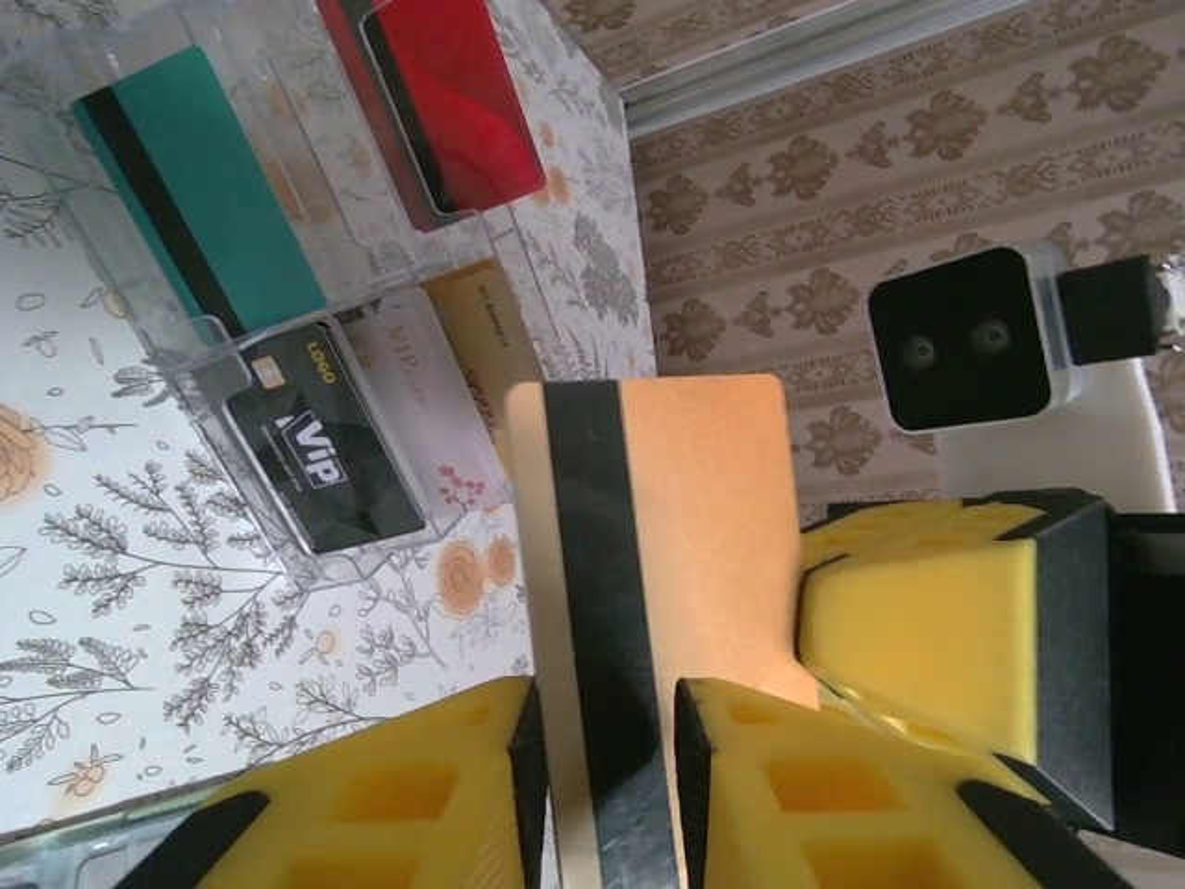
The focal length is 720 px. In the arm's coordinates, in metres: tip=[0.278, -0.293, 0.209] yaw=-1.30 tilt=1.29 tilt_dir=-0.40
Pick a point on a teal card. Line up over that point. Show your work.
Teal card: pixel (195, 186)
Spot straight below the gripper: (612, 709)
Error right in the picture: about 0.017 m, ignoring height (the point only appears left of the landing spot because of the viewpoint)
Error up in the picture: about 0.167 m
Picture right, in the arm's axes = (cos(yaw), sin(yaw)) = (cos(-1.30), sin(-1.30)) = (0.267, -0.964)
Picture up, in the arm's axes = (-sin(yaw), cos(yaw)) = (0.964, 0.267)
Move = error right * picture right + error up * picture up = 0.017 * (0.267, -0.964) + 0.167 * (0.964, 0.267) = (0.166, 0.028) m
Goal = tip + move = (0.278, -0.293) + (0.166, 0.028) = (0.444, -0.265) m
Length of the move = sqrt(0.166^2 + 0.028^2) = 0.168 m
Lined up to begin with (within 0.02 m)? 0.168 >= 0.02, so no
